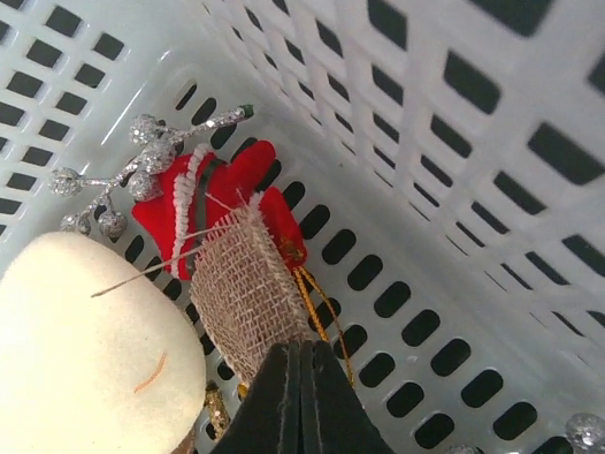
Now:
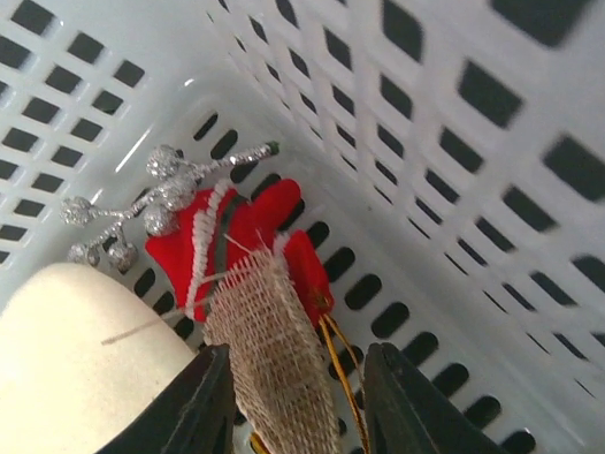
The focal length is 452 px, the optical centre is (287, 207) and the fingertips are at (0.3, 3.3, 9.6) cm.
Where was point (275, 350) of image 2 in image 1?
[256, 299]
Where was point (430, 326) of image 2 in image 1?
[403, 277]
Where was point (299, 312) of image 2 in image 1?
[278, 263]
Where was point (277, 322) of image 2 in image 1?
[257, 272]
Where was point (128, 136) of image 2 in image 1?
[111, 108]
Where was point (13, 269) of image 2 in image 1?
[10, 241]
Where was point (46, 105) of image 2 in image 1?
[30, 79]
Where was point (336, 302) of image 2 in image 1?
[311, 256]
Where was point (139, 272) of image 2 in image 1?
[129, 239]
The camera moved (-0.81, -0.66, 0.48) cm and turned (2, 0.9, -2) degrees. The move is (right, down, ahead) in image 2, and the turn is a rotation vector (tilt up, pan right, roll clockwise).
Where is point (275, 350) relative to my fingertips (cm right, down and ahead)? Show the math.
In image 1: (256, 299)
Lens distortion: small
With the camera's turn undone = (256, 299) rotated by (-2, -0.9, 2) degrees = (245, 314)
Parallax in y = 314 - 350 = -36 px
Pixels from centre = 314 - 207 = 107 px
Depth = (focal length * move down - pixels from centre * move ahead) / parallax = (452 * (-0.66) - 107 * 0.48) / (-36) = (-298.32 - 51.36) / (-36) = -349.68 / (-36) = 9.7 cm
Right of the camera = (x - centre x) * depth / focal length = (275 - 287) * 9.7 / 452 = -0.3 cm
Down from the camera = (y - centre y) * depth / focal length = (350 - 207) * 9.7 / 452 = 3.1 cm
From the fingertips = (right, down, depth) - fingertips = (-0.3, 3.1, 9.7) - (0.3, 3.3, 9.6) = (-0.6, -0.2, 0.1) cm
Between the fingers? yes
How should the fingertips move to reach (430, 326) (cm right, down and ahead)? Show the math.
In image 1: (403, 277)
Lens distortion: small
With the camera's turn undone = (403, 277) rotated by (-2, -0.9, 2) degrees = (393, 297)
Parallax in x = 393 - 430 = -37 px
Pixels from centre = 393 - 287 = 106 px
Depth = (focal length * move right - pixels from centre * move ahead) / parallax = (452 * (-0.81) - 106 * 0.48) / (-37) = (-366.12 - 50.88) / (-37) = -417 / (-37) = 11.3 cm
Right of the camera = (x - centre x) * depth / focal length = (430 - 287) * 11.3 / 452 = 3.6 cm
Down from the camera = (y - centre y) * depth / focal length = (326 - 207) * 11.3 / 452 = 3.0 cm
From the fingertips = (right, down, depth) - fingertips = (3.6, 3.0, 11.3) - (0.3, 3.3, 9.6) = (3.3, -0.3, 1.7) cm
Between the fingers? no
